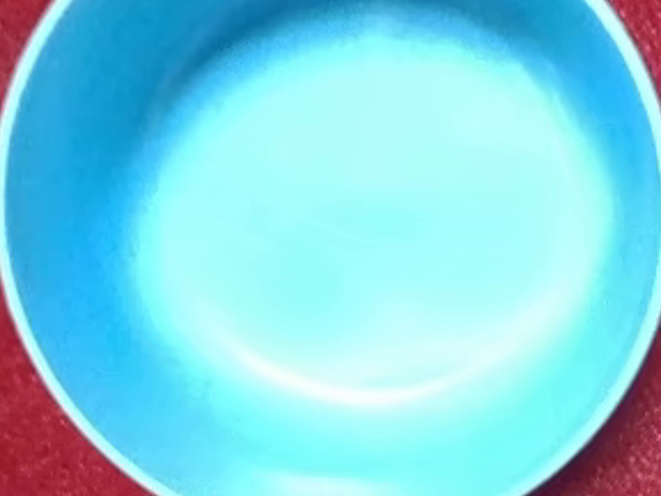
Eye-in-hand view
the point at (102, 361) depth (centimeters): 25.3
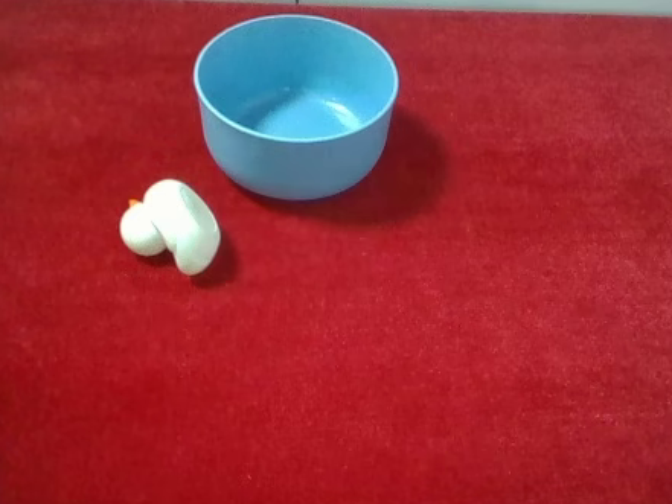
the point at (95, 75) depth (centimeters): 59.7
